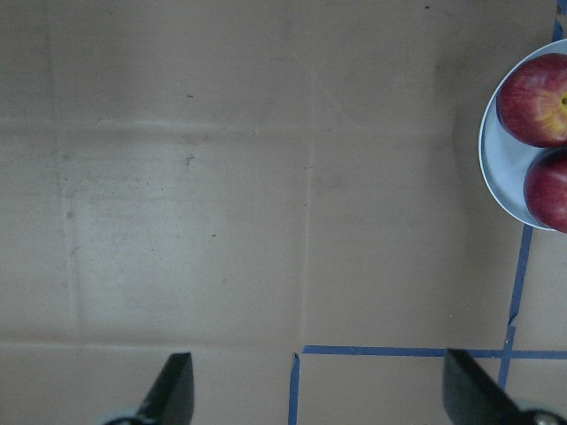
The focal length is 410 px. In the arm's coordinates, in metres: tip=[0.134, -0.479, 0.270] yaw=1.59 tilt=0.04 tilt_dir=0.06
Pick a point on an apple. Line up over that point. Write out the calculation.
Apple: pixel (532, 95)
Going straight down, the gripper lands at: (296, 228)
Gap right in the image ≈ 0.194 m
Gap up in the image ≈ 0.120 m
Image right, in the arm's axes = (cos(yaw), sin(yaw)) = (cos(1.59), sin(1.59)) = (-0.019, 1.000)
Image up, in the arm's axes = (-sin(yaw), cos(yaw)) = (-1.000, -0.019)
Move = gap right × image right + gap up × image up = 0.194 × (-0.019, 1.000) + 0.120 × (-1.000, -0.019) = (-0.124, 0.192) m
Target = tip + move = (0.134, -0.479) + (-0.124, 0.192) = (0.010, -0.287) m
Length of the move = √((-0.124)² + 0.192²) = 0.229 m
Lined up before moving (within 0.02 m)? 0.229 ≥ 0.02, so no
